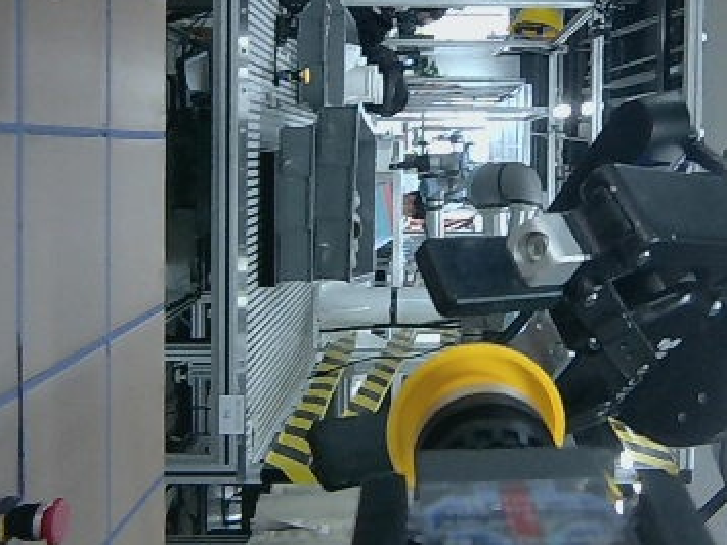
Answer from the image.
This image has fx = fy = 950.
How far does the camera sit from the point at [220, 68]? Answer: 1.889 metres
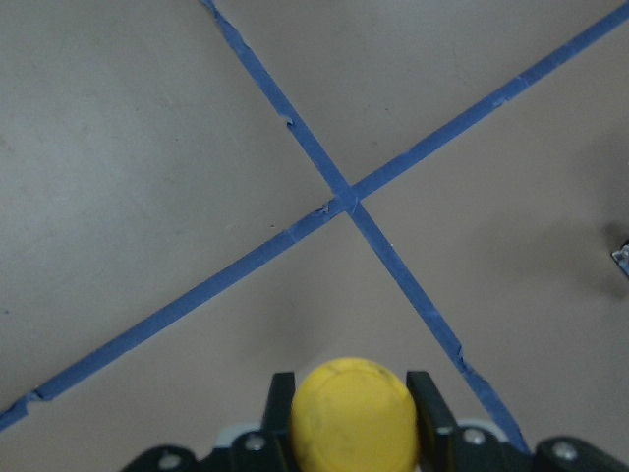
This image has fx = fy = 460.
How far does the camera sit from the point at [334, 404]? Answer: 0.130 metres
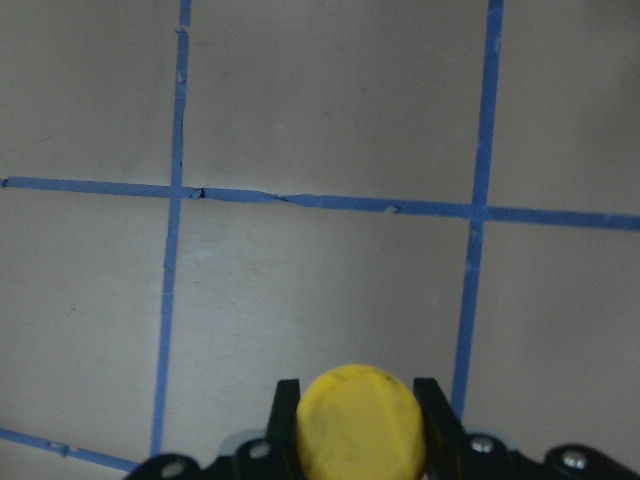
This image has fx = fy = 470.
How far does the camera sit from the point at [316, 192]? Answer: 0.353 metres
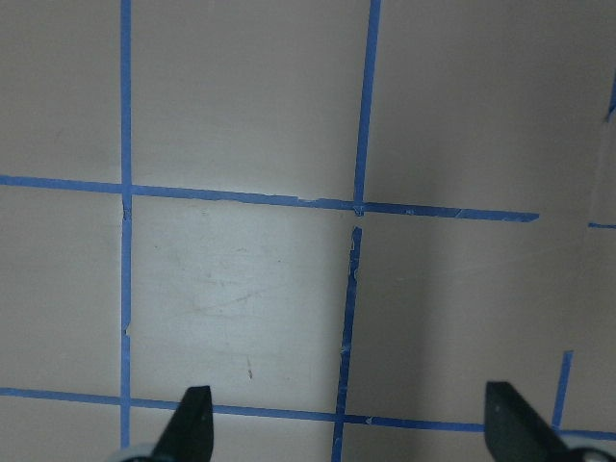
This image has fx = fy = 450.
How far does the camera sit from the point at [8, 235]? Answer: 0.472 metres
